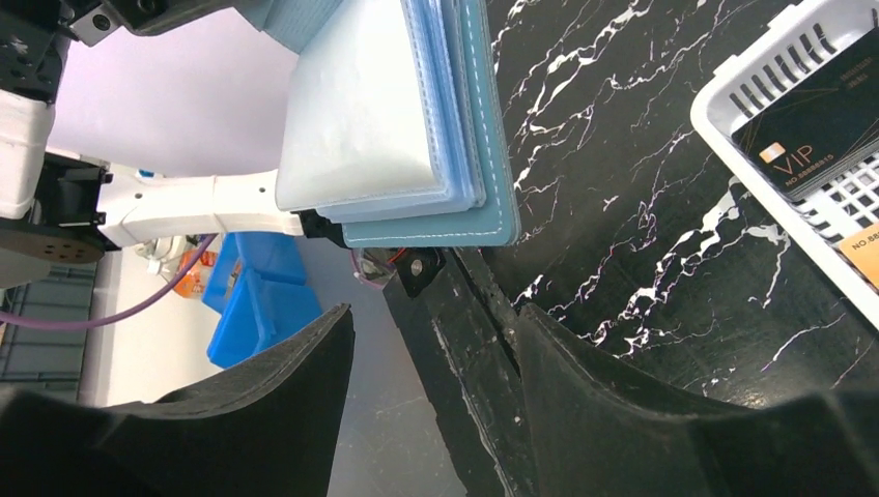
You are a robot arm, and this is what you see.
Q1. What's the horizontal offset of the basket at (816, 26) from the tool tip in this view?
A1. 22.5cm right

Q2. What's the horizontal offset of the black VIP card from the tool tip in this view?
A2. 22.0cm right

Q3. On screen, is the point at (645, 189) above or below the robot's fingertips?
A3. Above

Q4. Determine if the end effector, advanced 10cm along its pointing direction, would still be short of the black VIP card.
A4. Yes

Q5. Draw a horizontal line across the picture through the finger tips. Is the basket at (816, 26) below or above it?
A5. Above

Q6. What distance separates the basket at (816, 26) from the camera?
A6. About 26.1cm

